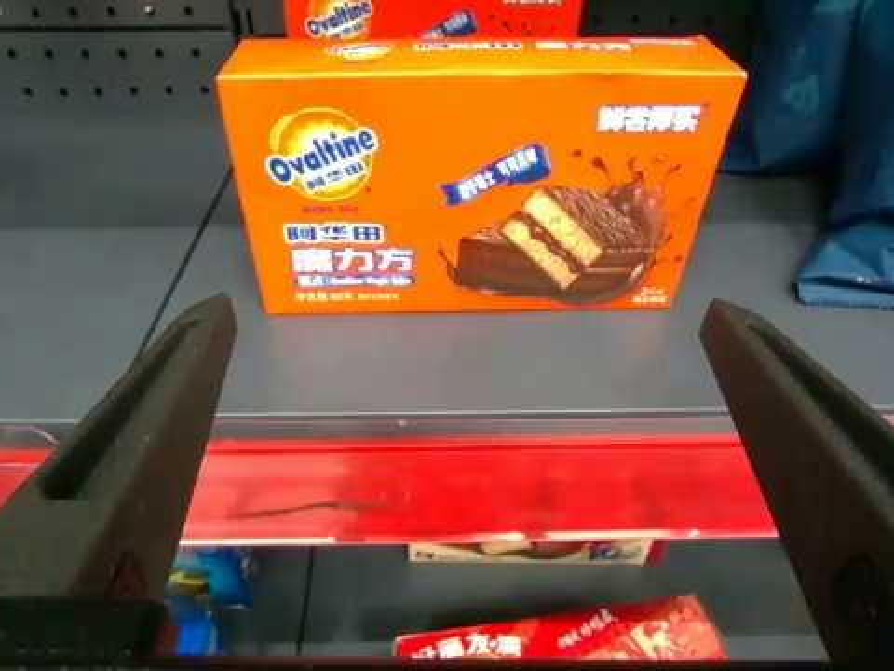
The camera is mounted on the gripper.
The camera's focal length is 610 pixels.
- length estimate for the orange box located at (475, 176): 183 mm
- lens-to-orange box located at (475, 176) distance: 234 mm
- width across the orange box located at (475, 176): 109 mm
